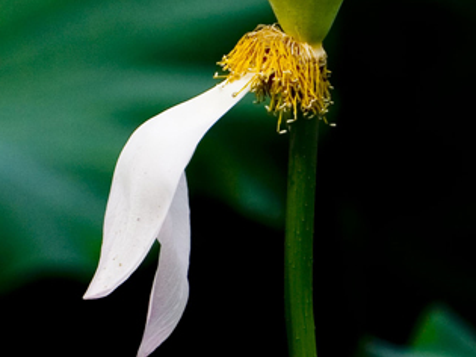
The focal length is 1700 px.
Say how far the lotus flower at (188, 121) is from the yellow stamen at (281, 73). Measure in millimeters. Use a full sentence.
The direct distance between the lotus flower at (188, 121) and the yellow stamen at (281, 73) works out to 48 mm.
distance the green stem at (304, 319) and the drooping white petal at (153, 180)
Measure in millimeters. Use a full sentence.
The straight-line distance between the green stem at (304, 319) and the drooping white petal at (153, 180) is 84 mm.
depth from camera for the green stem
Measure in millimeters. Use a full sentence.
The camera is separated from the green stem by 635 mm.
